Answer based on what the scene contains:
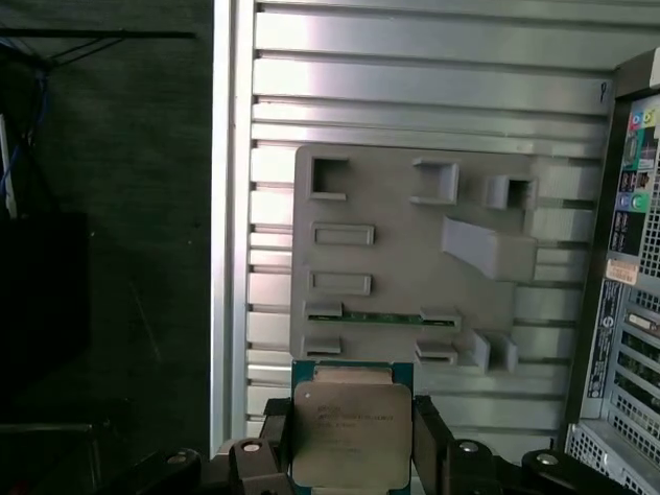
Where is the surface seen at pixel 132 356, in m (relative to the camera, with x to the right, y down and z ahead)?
(-0.623, 0.343, 1.287)

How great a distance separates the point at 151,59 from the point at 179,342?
0.842m

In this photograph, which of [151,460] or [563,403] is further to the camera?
[563,403]

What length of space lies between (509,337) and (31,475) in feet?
3.940

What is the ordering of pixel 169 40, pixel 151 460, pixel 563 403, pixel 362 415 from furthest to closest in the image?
pixel 169 40
pixel 563 403
pixel 362 415
pixel 151 460

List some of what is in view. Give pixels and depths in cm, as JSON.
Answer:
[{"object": "grey fixture plate", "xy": [402, 257], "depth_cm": 39.7}, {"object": "cpu", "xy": [352, 430], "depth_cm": 14.8}]

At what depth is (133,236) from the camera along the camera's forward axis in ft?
4.079

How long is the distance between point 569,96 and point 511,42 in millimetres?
74

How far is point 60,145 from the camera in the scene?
1.212 metres

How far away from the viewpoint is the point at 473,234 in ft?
1.025

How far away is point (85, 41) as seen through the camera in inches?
42.75

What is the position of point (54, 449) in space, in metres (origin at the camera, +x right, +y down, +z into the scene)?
(-0.750, 0.551, 1.104)

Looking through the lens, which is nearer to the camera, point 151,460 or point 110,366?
point 151,460

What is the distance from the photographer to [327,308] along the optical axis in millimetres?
386

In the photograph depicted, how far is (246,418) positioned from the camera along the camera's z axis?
1.414ft

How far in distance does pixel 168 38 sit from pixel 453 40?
1.052 meters

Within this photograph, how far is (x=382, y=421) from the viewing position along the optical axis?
0.486 feet

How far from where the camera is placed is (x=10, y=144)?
3.313ft
